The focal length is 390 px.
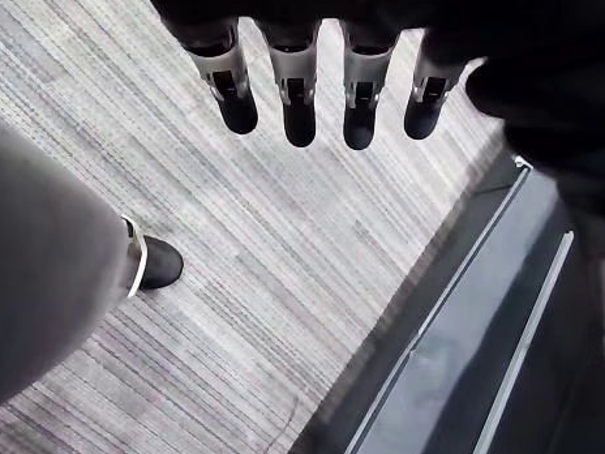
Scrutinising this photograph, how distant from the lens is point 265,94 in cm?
64.5

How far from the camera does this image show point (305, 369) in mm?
608

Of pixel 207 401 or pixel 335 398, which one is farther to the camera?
pixel 335 398

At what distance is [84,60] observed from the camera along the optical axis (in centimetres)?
54.9

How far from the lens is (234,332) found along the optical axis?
0.575 meters

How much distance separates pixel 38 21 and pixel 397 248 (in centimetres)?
60.5

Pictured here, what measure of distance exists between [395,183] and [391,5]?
681mm

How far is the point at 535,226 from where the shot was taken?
27.19 inches

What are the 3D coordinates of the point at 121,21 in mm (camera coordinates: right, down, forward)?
(-242, -278, 574)

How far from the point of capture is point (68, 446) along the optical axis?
48.4 centimetres

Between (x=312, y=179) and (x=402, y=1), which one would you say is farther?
(x=312, y=179)

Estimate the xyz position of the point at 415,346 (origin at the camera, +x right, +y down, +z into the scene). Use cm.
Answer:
(16.0, 16.9, 54.2)

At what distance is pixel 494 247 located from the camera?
2.086 feet

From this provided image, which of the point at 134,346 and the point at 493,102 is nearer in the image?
the point at 493,102

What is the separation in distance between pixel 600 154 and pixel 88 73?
0.612 m

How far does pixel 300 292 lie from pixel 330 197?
0.549ft

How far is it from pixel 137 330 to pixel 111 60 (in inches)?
14.03

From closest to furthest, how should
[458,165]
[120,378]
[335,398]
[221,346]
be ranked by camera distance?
[120,378]
[221,346]
[335,398]
[458,165]

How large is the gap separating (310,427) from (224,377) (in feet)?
0.515

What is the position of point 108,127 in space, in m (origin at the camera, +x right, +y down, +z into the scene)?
(-0.249, -0.129, 0.549)

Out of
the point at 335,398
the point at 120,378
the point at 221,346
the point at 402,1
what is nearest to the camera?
the point at 402,1

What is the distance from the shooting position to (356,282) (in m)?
0.666

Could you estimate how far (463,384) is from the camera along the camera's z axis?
564 millimetres
